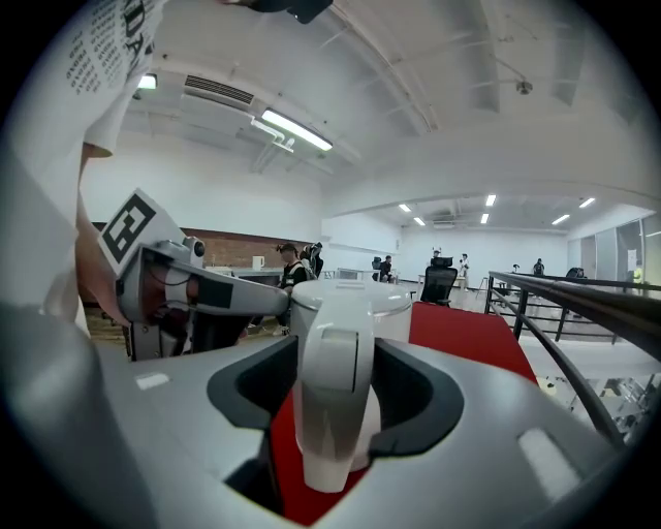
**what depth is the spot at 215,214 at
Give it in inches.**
Depth: 88.4 in.

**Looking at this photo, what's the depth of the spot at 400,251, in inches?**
216.9 in or so.

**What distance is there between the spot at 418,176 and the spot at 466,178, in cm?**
About 71.5 cm apart.

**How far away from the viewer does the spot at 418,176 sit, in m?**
Somewhere near 2.075 m.

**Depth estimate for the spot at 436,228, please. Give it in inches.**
Looks like 192.0 in.

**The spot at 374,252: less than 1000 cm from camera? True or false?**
True

